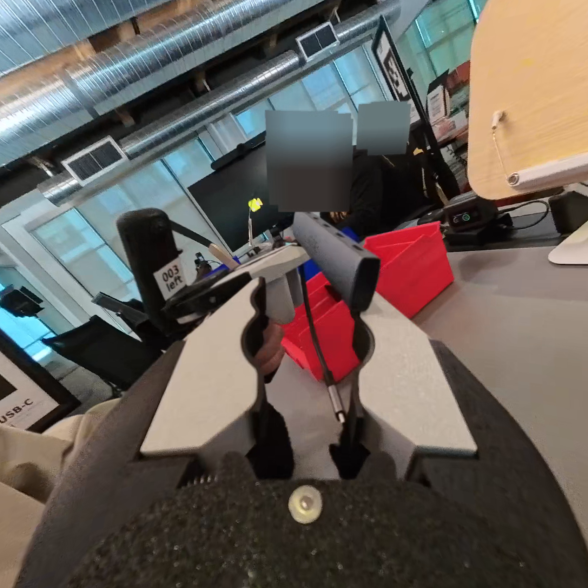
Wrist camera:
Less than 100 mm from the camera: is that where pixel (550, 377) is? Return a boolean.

False

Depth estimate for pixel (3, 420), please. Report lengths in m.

0.527

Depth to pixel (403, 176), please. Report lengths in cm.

134.1

